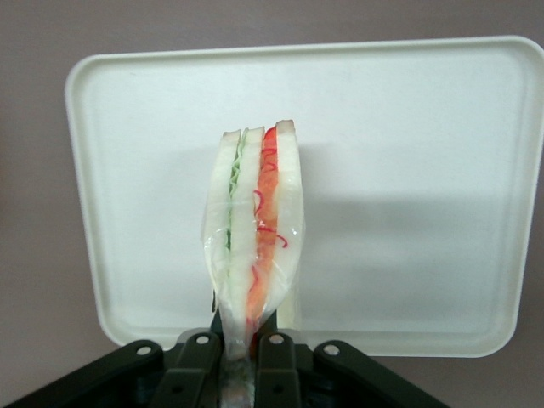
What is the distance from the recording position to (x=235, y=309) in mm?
130

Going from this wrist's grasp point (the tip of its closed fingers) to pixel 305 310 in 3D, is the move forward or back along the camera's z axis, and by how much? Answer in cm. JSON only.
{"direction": "forward", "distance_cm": 14.3}

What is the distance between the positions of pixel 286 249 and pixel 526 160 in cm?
24.1

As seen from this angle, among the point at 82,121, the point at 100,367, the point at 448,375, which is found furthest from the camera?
the point at 448,375

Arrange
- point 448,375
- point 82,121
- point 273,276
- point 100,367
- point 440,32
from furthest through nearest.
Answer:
1. point 448,375
2. point 82,121
3. point 440,32
4. point 273,276
5. point 100,367

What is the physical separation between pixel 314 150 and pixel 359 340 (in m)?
0.182

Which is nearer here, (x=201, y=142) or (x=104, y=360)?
(x=104, y=360)

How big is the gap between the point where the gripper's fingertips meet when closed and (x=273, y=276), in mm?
37

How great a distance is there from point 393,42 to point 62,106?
0.930 feet

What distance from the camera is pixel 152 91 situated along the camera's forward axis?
0.276 metres

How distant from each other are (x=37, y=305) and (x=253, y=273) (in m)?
0.310

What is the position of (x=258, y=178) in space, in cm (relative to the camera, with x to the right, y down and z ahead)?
(-0.8, -1.5, 16.7)

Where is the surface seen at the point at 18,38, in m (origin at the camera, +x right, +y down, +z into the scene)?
(-0.216, -0.143, 0.278)

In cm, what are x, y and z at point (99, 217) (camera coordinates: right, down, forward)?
(-16.2, 0.8, 30.3)

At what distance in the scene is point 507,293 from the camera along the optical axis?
0.955 ft

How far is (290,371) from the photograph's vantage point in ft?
0.307

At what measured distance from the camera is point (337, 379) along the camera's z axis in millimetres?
100

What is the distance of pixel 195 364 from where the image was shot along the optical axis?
10.3cm

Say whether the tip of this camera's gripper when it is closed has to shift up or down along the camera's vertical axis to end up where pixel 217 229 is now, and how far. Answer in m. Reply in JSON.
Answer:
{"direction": "up", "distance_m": 0.043}

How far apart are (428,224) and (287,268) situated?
19.1 cm

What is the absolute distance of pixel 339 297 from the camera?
0.303 metres

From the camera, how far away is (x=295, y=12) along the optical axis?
25.7 cm

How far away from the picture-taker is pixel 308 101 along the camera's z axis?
269mm

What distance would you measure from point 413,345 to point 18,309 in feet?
1.289

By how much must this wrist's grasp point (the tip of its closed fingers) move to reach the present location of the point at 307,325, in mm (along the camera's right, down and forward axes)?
(43, 58, 146)

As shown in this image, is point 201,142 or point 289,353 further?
point 201,142

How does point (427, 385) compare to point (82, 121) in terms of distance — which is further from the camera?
point (427, 385)
